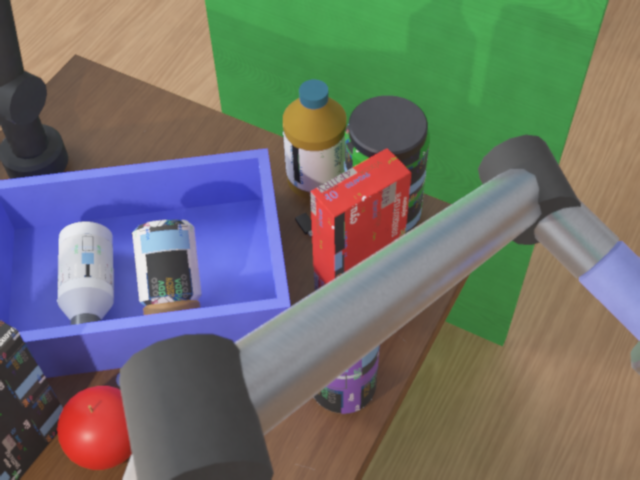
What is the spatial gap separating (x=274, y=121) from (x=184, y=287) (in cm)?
75.7

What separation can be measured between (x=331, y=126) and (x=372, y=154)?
0.08 meters

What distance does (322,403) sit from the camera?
2.912 ft

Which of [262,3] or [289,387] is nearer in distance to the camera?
[289,387]

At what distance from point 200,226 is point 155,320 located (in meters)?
0.18

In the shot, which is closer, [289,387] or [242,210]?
[289,387]

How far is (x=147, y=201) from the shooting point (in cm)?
101.9

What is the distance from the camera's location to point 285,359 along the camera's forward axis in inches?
16.53

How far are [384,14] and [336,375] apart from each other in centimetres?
92.3

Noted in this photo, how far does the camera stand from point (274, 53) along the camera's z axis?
1471mm

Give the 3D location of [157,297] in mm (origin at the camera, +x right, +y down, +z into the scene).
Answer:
(-157, 56, 892)

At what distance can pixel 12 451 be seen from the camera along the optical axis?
0.83 m

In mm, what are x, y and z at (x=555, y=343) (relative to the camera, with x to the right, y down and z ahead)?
(460, 202, 1801)

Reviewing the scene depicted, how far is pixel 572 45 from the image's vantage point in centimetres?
117.2

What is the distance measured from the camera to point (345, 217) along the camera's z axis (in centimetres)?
83.2

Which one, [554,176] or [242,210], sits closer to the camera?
[554,176]

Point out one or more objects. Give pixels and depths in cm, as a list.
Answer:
- jar (167, 266): 89.5 cm

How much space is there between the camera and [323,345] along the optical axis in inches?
17.29
